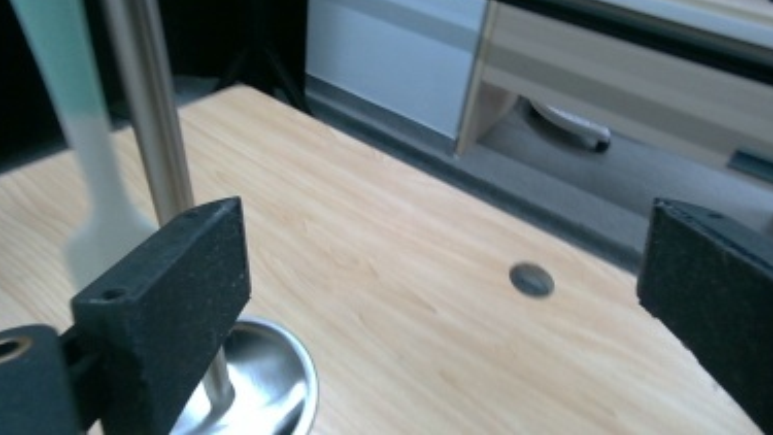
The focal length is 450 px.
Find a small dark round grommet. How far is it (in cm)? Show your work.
Position in the image: (532, 279)
Opposite edges: (516, 264), (546, 295)
Size in the image = sqrt((546 - 516)**2 + (295 - 264)**2) = 43 px
Physical size ~ 4.5 cm
Distance = focal length * physical size / size in the image = 450 * 4.5 / 43 = 47.1 cm
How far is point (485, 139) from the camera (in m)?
1.88
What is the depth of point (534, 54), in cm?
142.0
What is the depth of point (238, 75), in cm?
158.4
